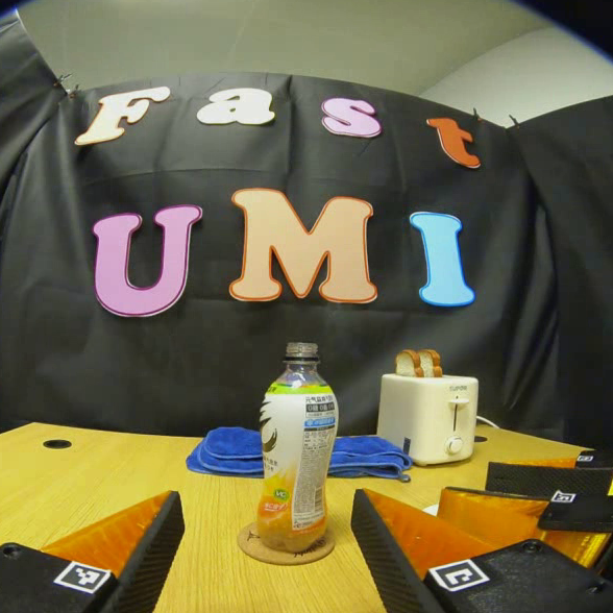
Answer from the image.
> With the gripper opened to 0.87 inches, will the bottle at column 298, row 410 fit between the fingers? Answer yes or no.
no
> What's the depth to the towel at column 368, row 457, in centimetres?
Close to 46.2 centimetres.
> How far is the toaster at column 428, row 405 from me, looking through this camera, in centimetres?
Approximately 46.8 centimetres.
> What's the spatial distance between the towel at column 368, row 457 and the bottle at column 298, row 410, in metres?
I get 0.298 metres.
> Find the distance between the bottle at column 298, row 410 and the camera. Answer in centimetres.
About 23.1 centimetres from the camera.
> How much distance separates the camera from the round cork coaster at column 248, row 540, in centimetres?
Roughly 25.7 centimetres from the viewpoint.
